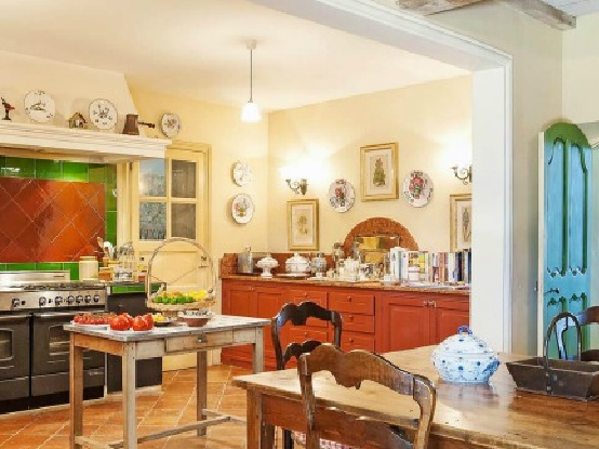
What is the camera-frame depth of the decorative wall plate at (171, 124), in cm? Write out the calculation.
Edges: (170, 112), (170, 139)
Actual span across the line of sight ≈ 28.3 cm
Apparent span = 139 - 112 = 27 px
Focal length ≈ 730 px
Depth = focal length × actual span / apparent span = 730 × 28.3 / 27 = 765.1 cm
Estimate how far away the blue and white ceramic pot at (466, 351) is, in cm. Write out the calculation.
Edges: (443, 340), (486, 383)
Actual span across the line of sight ≈ 22.1 cm
Apparent span = √((486 - 443)² + (383 - 340)²) = 61 px
Depth = focal length × actual span / apparent span = 730 × 22.1 / 61 = 264.5 cm
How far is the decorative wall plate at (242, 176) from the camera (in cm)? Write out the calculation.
Edges: (240, 161), (240, 187)
Actual span across the line of sight ≈ 30.2 cm
Apparent span = 187 - 161 = 26 px
Depth = focal length × actual span / apparent span = 730 × 30.2 / 26 = 847.9 cm
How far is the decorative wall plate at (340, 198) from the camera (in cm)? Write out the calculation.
Edges: (342, 178), (342, 213)
Actual span across the line of sight ≈ 37.3 cm
Apparent span = 213 - 178 = 35 px
Depth = focal length × actual span / apparent span = 730 × 37.3 / 35 = 778.0 cm
